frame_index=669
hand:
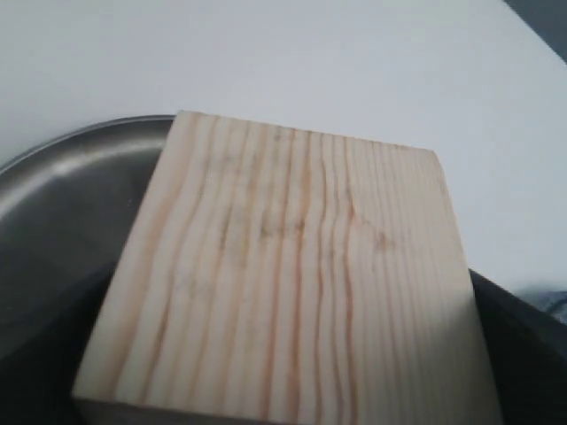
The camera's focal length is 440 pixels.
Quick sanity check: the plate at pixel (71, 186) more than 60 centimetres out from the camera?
No
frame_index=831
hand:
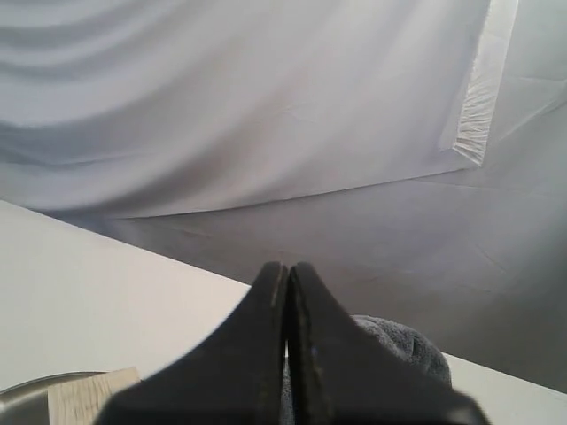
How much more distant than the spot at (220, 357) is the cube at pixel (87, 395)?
33.6 centimetres
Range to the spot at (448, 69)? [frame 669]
37.9 centimetres
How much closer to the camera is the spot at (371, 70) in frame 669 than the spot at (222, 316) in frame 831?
31.3 centimetres
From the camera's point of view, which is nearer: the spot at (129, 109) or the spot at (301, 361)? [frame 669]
The spot at (301, 361)
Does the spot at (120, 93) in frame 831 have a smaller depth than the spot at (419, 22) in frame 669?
No
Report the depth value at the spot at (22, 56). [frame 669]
29.9 centimetres
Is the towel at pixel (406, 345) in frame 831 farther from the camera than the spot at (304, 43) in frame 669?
Yes
